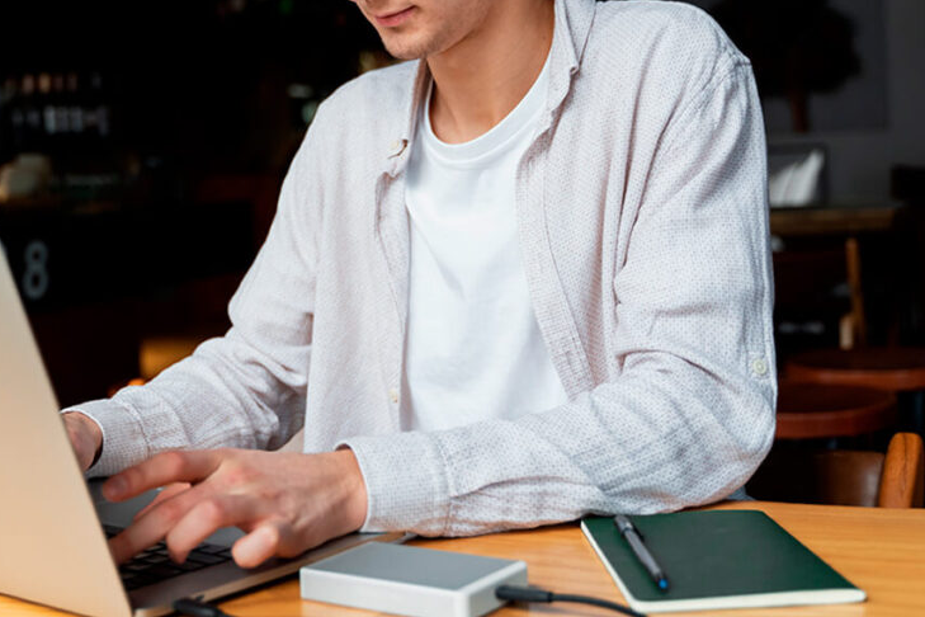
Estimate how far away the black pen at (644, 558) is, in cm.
87.4
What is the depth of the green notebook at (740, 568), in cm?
85.8
